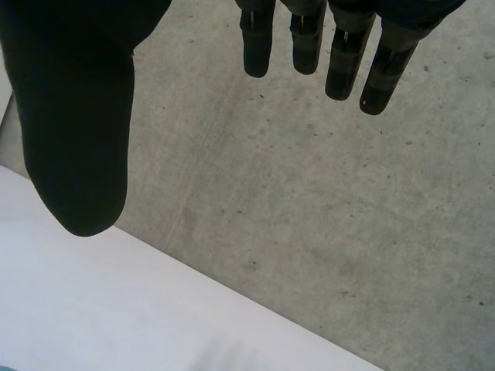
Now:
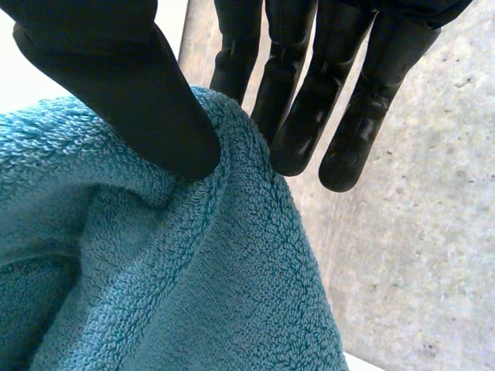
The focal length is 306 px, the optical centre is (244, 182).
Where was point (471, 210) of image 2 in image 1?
[309, 158]
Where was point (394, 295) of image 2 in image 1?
[236, 220]
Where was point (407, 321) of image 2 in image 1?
[242, 242]
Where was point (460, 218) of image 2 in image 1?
[301, 163]
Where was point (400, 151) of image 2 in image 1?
[270, 96]
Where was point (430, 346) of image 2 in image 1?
[254, 262]
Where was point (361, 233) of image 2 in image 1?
[222, 164]
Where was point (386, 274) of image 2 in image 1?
[234, 202]
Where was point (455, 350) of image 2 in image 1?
[271, 266]
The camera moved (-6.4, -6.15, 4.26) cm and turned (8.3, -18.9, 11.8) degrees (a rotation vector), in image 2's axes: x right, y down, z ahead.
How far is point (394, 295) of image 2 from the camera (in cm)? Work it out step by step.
In image 1: (236, 220)
Lens distortion: small
With the camera's turn undone = (236, 220) rotated by (-8.3, 18.9, -11.8) degrees = (354, 259)
Shift in x = 354 − 394 = -40 px
Pixels from centre = 354 − 244 = 110 px
Depth = (focal length × move right − pixels from centre × move ahead) / shift = (306 × (-6.4) − 110 × 4.26) / (-40) = (-1958.4 − 468.6) / (-40) = -2427 / (-40) = 60.7 cm
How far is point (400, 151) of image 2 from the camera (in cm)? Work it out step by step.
In image 1: (270, 96)
Lens distortion: small
With the camera's turn undone = (270, 96) rotated by (-8.3, 18.9, -11.8) degrees = (360, 123)
Shift in x = 360 − 400 = -40 px
Pixels from centre = 360 − 244 = 116 px
Depth = (focal length × move right − pixels from centre × move ahead) / shift = (306 × (-6.4) − 116 × 4.26) / (-40) = (-1958.4 − 494.16) / (-40) = -2452.56 / (-40) = 61.3 cm
